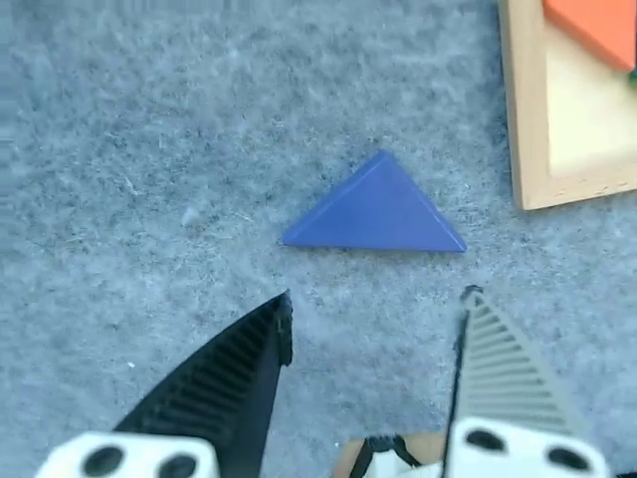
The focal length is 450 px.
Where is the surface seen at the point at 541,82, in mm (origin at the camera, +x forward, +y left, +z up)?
(133, -66, 46)

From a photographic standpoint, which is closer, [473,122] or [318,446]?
[473,122]

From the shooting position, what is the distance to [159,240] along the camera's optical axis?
162 millimetres

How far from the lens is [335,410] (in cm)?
19.2

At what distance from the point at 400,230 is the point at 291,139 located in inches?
1.88

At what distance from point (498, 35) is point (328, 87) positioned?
0.053m

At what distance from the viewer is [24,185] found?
0.156 metres

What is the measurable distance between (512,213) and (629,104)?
0.048 meters

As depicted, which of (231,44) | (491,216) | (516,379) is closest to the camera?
(516,379)

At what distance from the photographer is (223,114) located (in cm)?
14.5

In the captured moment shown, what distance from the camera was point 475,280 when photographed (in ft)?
0.545

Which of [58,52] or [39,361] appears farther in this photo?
[39,361]

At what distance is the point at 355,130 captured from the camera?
5.78 inches

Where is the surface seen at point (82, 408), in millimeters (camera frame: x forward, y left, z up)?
(193, 101, -73)

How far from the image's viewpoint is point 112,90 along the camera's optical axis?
0.469ft

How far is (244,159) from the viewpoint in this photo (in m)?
0.151

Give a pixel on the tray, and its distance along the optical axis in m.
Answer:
(517, 119), 0.137 m

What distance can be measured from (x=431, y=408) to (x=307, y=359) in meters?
0.055
